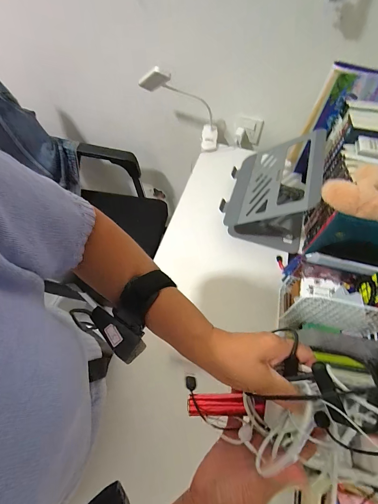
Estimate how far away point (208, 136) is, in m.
0.87
